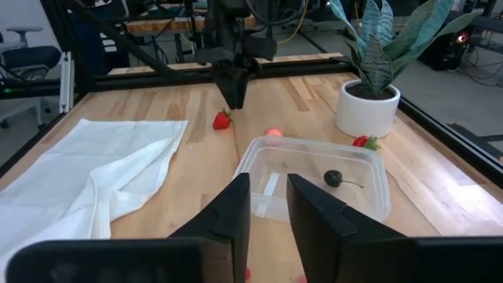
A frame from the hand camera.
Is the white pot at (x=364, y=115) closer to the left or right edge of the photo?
Right.
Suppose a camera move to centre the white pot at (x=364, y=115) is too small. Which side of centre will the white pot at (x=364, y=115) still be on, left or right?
Right.
